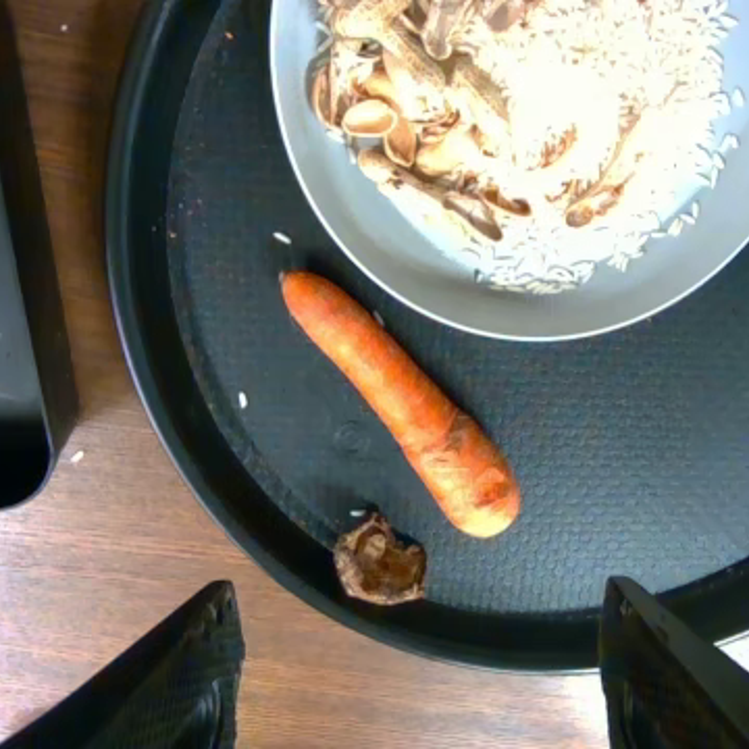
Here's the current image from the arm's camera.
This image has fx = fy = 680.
68mm of clearance, enough for the morsel? Format: JSON
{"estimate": true}
